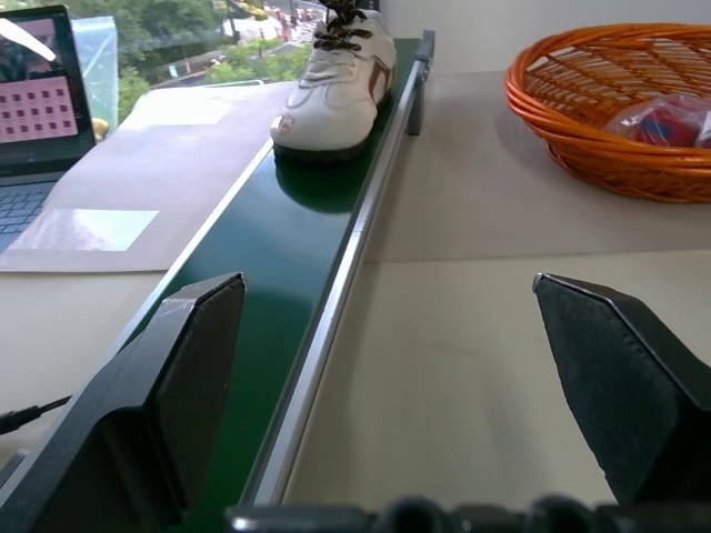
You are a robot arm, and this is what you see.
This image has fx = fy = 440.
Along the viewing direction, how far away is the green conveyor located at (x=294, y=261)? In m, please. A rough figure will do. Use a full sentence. Looking through the camera, the green conveyor located at (x=294, y=261) is about 0.21m away.
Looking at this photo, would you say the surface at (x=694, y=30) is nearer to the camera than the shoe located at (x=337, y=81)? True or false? False.
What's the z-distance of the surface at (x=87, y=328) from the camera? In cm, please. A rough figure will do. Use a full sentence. Relative to the camera, the surface at (x=87, y=328) sits at a depth of 28cm.
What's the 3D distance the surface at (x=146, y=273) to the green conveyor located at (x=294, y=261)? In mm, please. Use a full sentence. Measured in 3D, the distance from the surface at (x=146, y=273) to the green conveyor located at (x=294, y=261) is 165mm.
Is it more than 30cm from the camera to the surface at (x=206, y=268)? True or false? False.
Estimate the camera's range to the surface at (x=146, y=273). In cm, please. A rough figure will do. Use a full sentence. The surface at (x=146, y=273) is at a depth of 32cm.
